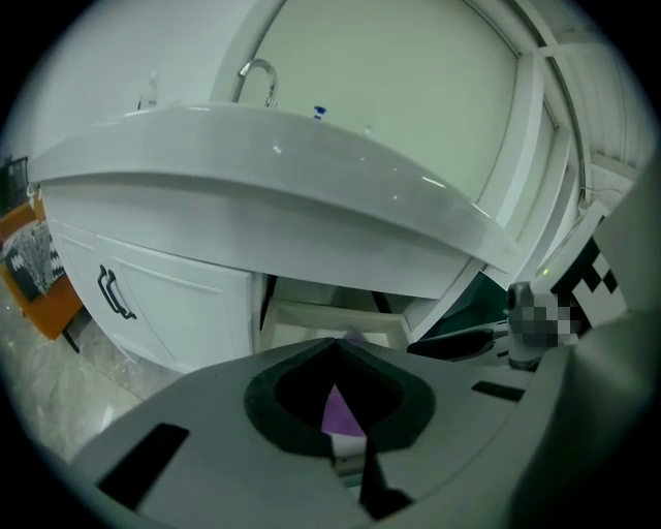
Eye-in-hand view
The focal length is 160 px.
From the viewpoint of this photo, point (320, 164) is 0.080 m away.
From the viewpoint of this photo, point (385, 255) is 0.166 m away.
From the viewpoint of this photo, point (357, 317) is 0.259 m away.
